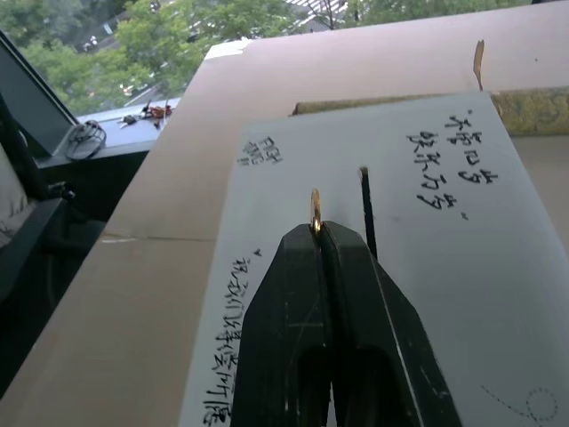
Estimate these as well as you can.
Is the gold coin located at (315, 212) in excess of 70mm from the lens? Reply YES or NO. YES.
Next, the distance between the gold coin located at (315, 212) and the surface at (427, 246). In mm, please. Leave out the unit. 39
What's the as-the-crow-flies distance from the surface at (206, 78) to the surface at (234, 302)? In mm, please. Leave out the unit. 527
